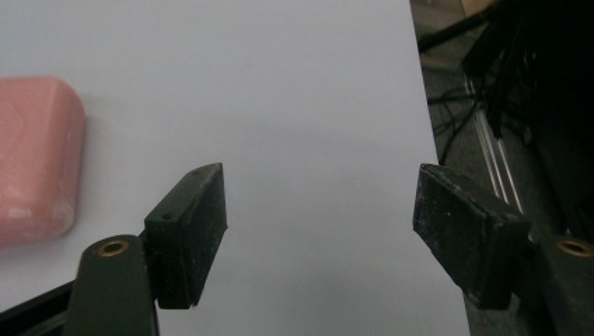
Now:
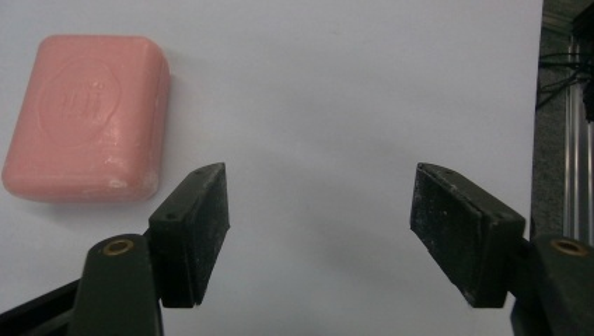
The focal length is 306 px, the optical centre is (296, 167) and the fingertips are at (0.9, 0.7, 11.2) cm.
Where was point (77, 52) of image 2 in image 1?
out of view
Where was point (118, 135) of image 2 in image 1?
[19, 164]
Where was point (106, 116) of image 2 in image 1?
[7, 148]
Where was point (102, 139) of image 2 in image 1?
[0, 170]
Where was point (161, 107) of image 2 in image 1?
[75, 141]
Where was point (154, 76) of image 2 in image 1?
[65, 110]
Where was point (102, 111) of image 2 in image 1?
[3, 143]
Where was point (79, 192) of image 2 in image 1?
out of view
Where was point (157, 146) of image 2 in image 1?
[71, 178]
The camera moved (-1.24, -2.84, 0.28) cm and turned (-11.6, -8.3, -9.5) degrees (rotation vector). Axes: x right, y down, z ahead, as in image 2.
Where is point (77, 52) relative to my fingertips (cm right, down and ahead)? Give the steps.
Same point in image 1: out of view, so can't triangulate
Depth by eye ≈ 13.5 cm
Right of the camera ≈ -9.8 cm
Down from the camera ≈ -5.2 cm
From the fingertips = (right, down, depth) - fingertips = (-9.8, -5.2, 13.5) - (0.9, 0.7, 11.2) = (-10.7, -5.9, 2.3) cm
Between the fingers? no
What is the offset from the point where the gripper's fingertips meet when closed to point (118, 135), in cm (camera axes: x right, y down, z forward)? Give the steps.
Same point in image 1: (19, 164)
Lens distortion: small
Corrected for the turn = (19, 164) rotated by (11.6, 8.3, 9.5) degrees = (91, 66)
Disparity in y = 66 - 135 = -69 px
Pixels from centre = 66 - 167 = -101 px
Depth = (focal length × move down - pixels from centre × move ahead) / disparity = (306 × (-2.84) - (-101) × 0.28) / (-69) = (-869.04 - (-28.28)) / (-69) = -840.76 / (-69) = 12.2 cm
Right of the camera = (x - centre x) × depth / focal length = (118 - 296) × 12.2 / 306 = -7.1 cm
Down from the camera = (y - centre y) × depth / focal length = (135 - 167) × 12.2 / 306 = -1.3 cm
From the fingertips = (right, down, depth) - fingertips = (-7.1, -1.3, 12.2) - (0.9, 0.7, 11.2) = (-8.0, -2.0, 1.0) cm
Between the fingers? no
